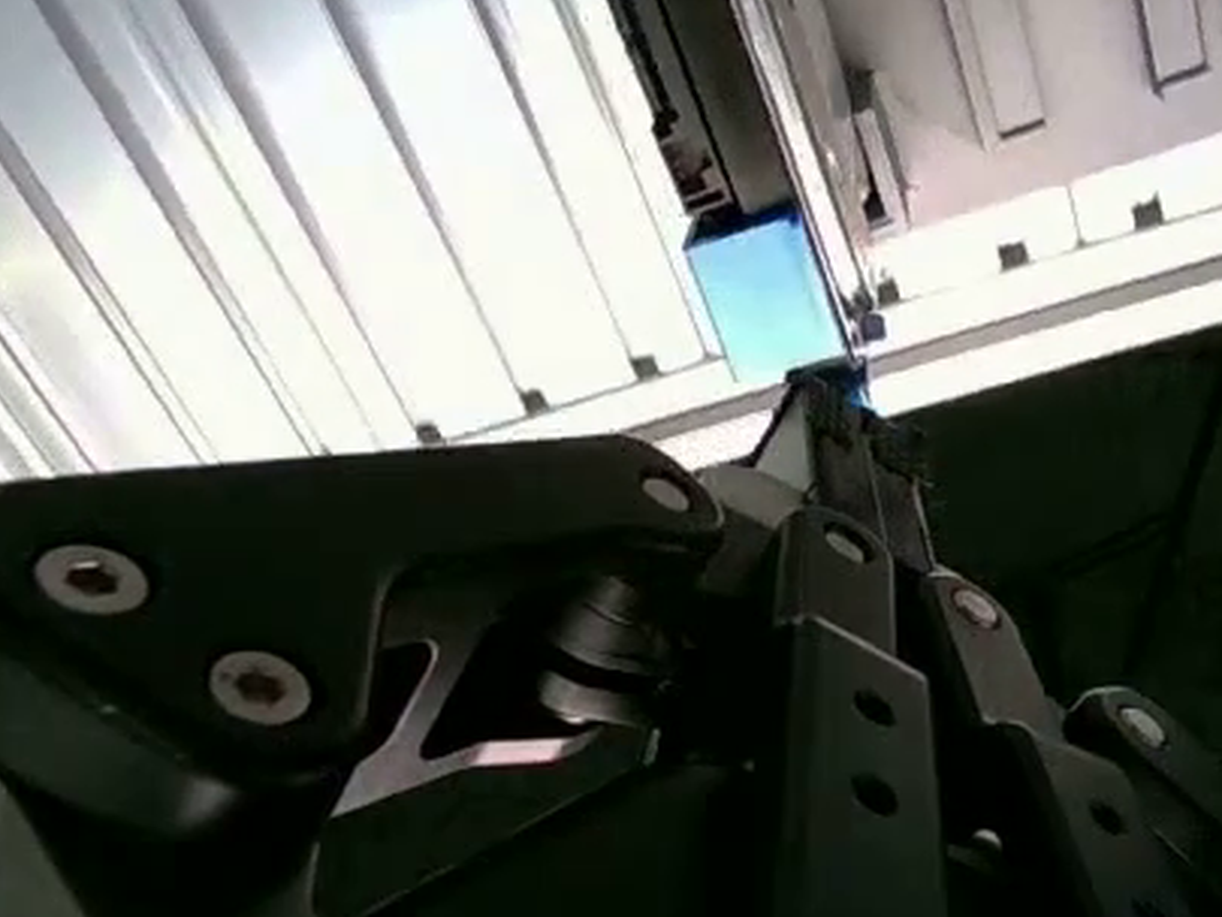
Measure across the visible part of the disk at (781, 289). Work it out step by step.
Physical size ≈ 2.0 cm
Opposite edges: (710, 316), (820, 275)
Size in the image = sqrt((820 - 710)^2 + (316 - 275)^2) = 117 px
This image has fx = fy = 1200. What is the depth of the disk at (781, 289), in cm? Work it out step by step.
Distance from the camera = focal length * physical size / size in the image = 1200 * 2.0 / 117 = 20.5 cm
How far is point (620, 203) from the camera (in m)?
0.36
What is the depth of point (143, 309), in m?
0.39
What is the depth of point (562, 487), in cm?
10.7
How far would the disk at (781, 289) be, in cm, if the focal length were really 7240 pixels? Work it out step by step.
Distance from the camera = focal length * physical size / size in the image = 7240 * 2.0 / 117 = 123.8 cm
